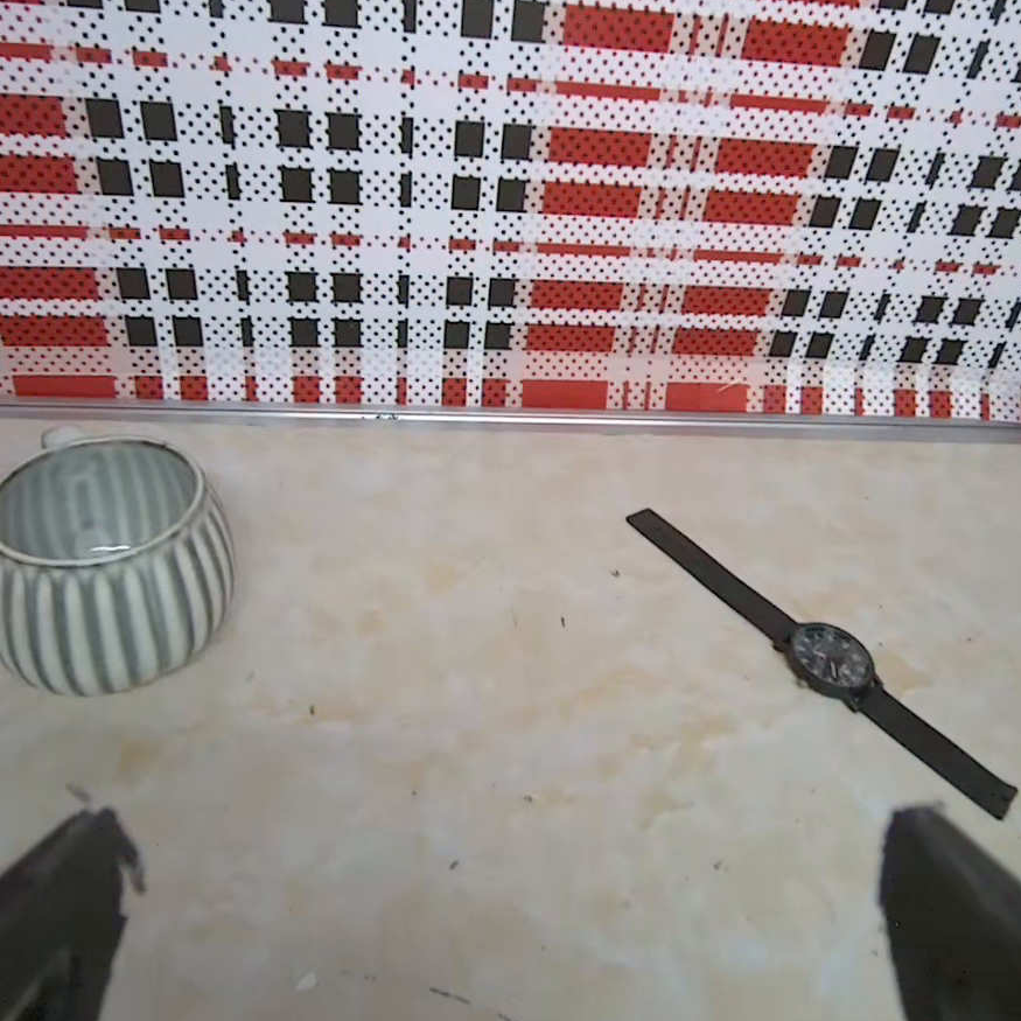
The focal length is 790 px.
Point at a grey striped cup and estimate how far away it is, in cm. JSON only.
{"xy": [107, 608], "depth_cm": 30.8}
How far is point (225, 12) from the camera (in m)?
0.451
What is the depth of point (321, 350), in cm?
57.6
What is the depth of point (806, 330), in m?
0.612
